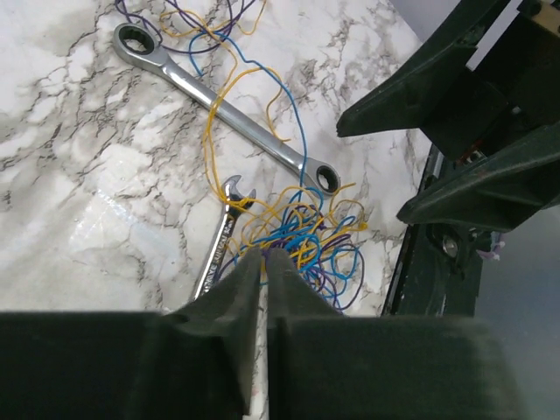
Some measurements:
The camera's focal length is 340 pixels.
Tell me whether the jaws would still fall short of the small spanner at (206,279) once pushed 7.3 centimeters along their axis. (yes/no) no
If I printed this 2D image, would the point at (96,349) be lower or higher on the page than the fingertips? lower
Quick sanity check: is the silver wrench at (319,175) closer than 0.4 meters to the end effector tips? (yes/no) yes
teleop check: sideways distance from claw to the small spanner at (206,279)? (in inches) 1.8 inches to the left
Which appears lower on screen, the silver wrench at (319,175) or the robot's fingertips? the robot's fingertips
